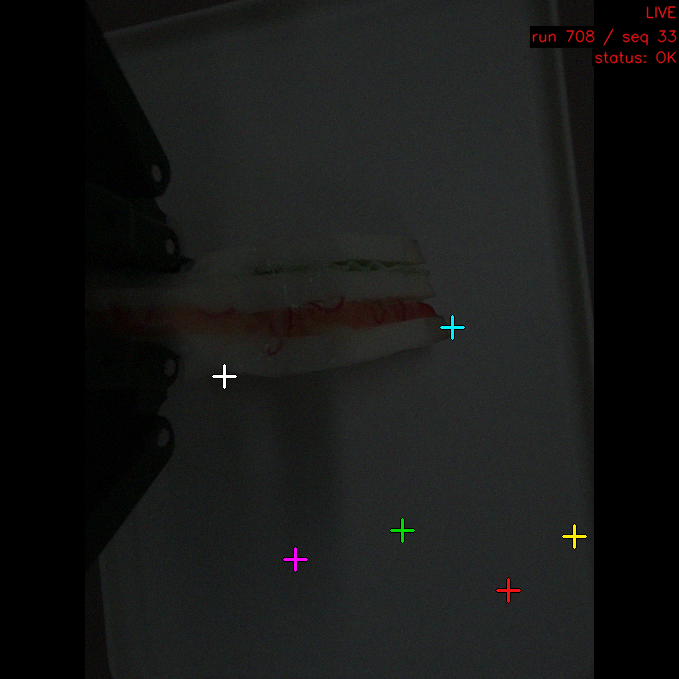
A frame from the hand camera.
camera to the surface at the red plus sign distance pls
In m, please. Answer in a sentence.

The surface at the red plus sign sits about 0.207m away.

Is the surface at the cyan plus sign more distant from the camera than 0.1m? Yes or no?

Yes

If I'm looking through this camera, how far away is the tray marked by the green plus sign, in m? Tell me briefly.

0.215m, roughly.

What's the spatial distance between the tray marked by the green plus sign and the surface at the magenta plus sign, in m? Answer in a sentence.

My estimate is 0.061m.

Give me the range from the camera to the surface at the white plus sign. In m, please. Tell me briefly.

Estimated at 0.228m.

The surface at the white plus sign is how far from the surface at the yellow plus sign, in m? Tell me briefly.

Around 0.198m, point to point.

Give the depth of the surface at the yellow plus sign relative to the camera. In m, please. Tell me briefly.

Close to 0.203m.

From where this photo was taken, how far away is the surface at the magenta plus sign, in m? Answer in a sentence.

That's 0.223m.

